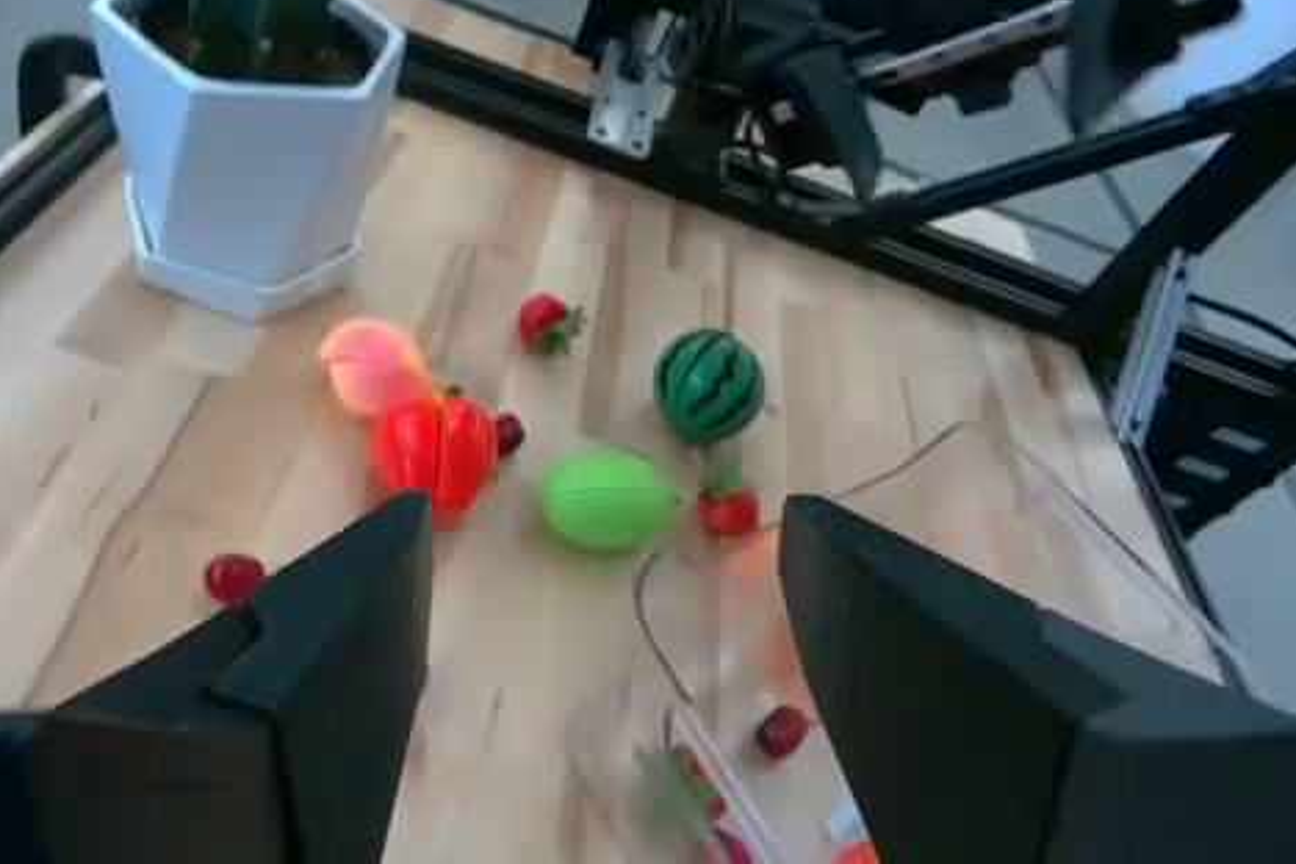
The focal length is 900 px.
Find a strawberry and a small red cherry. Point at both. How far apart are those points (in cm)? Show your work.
Strawberry: pixel (726, 494), depth ≈ 47.3 cm
Small red cherry: pixel (782, 729), depth ≈ 39.1 cm
Difference in the image plane ≈ 9.2 cm
Depth difference = 47.3 − 39.1 = 8.2 cm
Distance = √(difference in the image plane² + depth difference²) = √(9.2² + 8.2²) = 12.3 cm
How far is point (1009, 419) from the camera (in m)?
0.642
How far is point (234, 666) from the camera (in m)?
0.064
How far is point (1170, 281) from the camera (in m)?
0.671
